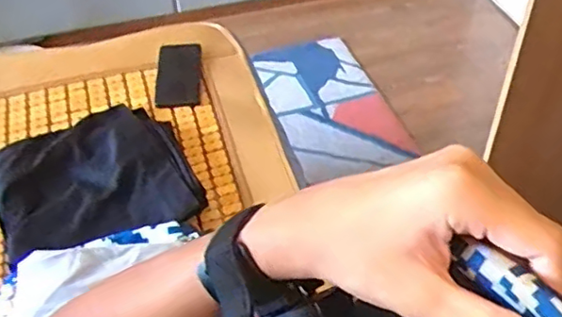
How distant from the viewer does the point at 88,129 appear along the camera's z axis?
0.95m

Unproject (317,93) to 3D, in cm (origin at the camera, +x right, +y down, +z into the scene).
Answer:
(11.6, -20.3, 188.2)

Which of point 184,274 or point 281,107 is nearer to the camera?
point 184,274

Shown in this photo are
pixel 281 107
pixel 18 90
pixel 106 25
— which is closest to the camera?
pixel 18 90

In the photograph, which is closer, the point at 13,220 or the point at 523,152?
the point at 523,152

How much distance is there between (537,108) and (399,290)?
1.487ft

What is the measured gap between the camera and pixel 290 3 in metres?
2.27

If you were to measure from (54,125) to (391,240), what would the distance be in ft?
2.83

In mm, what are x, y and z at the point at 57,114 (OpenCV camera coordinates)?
(-379, -74, 1021)

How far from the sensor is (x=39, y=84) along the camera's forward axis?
109.6 centimetres

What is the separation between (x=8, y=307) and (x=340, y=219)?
0.50m

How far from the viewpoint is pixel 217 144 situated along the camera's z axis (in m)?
0.95

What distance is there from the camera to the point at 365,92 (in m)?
1.89

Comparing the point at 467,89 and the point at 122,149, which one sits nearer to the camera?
the point at 122,149

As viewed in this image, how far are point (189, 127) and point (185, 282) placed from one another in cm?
66.0

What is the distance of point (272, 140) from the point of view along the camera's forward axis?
1.10 metres

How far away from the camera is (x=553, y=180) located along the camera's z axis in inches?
29.29

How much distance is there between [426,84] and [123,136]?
1381 mm

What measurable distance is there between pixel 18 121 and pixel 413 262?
917 mm

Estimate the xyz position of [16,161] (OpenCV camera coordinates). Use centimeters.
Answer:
(-39.7, 0.5, 90.3)

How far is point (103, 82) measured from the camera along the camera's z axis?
107.4 cm

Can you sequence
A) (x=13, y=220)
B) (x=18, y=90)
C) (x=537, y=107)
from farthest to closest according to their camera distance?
1. (x=18, y=90)
2. (x=13, y=220)
3. (x=537, y=107)

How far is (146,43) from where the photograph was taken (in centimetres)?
113.1
